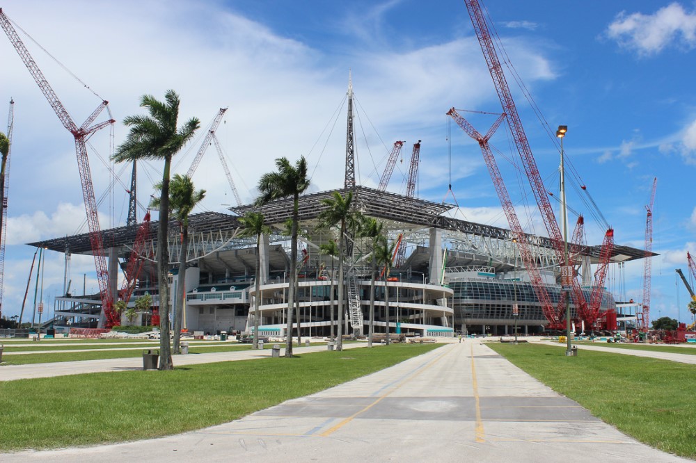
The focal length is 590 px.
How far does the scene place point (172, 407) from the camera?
15.3 metres

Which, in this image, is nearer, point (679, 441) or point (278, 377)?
point (679, 441)

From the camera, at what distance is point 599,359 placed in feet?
134

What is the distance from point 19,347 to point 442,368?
126 ft

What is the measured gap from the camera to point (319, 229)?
6931 centimetres

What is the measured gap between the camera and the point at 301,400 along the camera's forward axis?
17.6 meters

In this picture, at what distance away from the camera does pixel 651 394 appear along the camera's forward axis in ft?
61.9

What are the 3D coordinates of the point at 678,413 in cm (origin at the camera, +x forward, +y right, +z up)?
(1454, 816, -449)

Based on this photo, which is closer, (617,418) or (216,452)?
(216,452)

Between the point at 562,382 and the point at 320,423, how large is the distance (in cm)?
1381

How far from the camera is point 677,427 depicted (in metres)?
12.4

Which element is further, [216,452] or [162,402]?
[162,402]

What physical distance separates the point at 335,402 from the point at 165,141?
1949 centimetres

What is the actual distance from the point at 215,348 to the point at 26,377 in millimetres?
36398

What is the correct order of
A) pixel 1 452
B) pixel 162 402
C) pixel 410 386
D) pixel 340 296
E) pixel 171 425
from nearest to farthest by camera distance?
pixel 1 452 → pixel 171 425 → pixel 162 402 → pixel 410 386 → pixel 340 296

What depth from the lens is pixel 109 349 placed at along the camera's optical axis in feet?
172

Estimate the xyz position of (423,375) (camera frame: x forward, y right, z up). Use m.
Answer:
(27.88, 3.57, -6.79)

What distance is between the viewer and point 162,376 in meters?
24.5

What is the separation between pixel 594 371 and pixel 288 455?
79.6 feet

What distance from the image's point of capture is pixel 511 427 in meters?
12.6

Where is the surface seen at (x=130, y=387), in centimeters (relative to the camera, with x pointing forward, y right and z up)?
(1989, -734, -527)

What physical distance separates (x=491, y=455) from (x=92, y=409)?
997cm

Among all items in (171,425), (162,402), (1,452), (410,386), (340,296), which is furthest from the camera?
(340,296)
